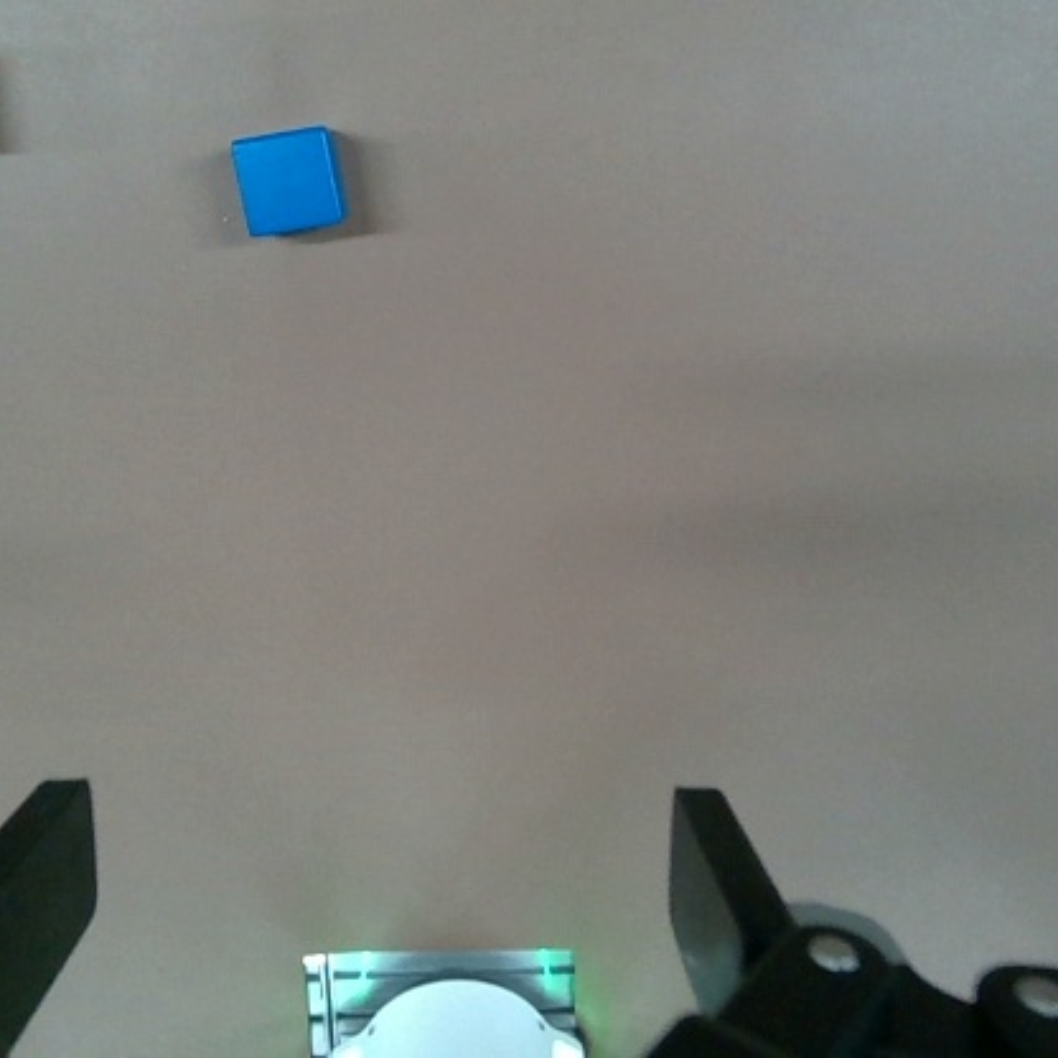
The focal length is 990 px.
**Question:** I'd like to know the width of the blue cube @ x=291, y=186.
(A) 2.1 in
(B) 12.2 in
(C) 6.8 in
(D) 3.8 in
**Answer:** (A)

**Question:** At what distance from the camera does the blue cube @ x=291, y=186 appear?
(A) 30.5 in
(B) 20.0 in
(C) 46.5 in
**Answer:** (B)

